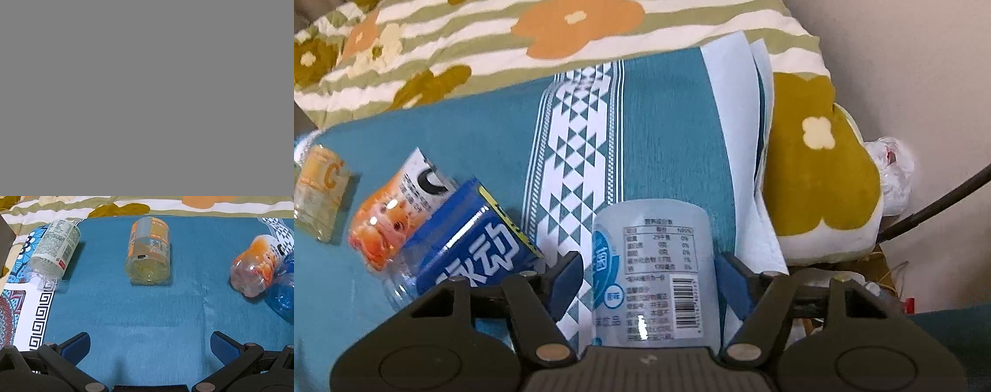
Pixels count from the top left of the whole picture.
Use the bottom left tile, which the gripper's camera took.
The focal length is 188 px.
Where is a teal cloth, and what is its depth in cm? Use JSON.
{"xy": [129, 312], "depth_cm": 24.7}
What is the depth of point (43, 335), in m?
0.24
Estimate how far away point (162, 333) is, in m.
0.23
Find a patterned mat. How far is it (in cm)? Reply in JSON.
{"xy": [11, 312], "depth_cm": 25.7}
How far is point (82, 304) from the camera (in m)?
0.26
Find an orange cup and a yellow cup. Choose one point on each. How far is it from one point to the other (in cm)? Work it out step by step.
Orange cup: pixel (255, 266), depth ≈ 20.2 cm
Yellow cup: pixel (149, 253), depth ≈ 21.9 cm
Difference in the image plane ≈ 13.1 cm
Depth difference = 21.9 − 20.2 = 1.7 cm
Straight-line distance = √(difference in the image plane² + depth difference²) = √(13.1² + 1.7²) = 13.2 cm
